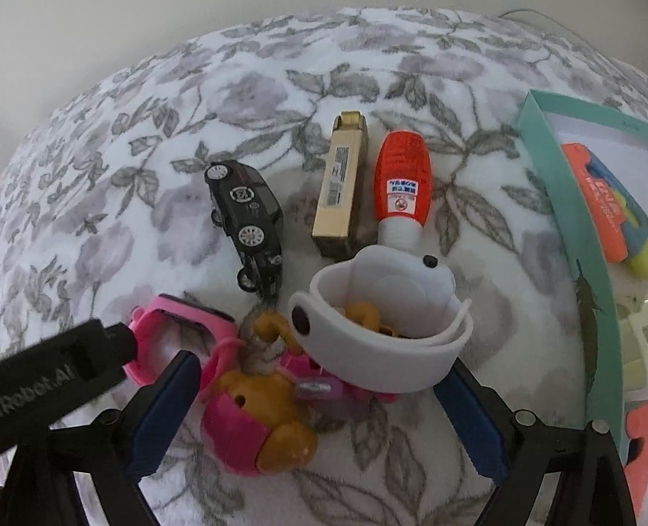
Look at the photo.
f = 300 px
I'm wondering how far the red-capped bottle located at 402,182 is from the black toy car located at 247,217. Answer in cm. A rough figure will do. 7cm.
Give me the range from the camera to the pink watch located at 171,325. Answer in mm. 138mm.
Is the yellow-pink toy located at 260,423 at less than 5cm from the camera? No.
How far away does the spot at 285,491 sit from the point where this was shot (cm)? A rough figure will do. 10cm.
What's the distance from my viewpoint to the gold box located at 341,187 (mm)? 130mm.
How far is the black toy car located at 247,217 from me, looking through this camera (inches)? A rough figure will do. 5in.
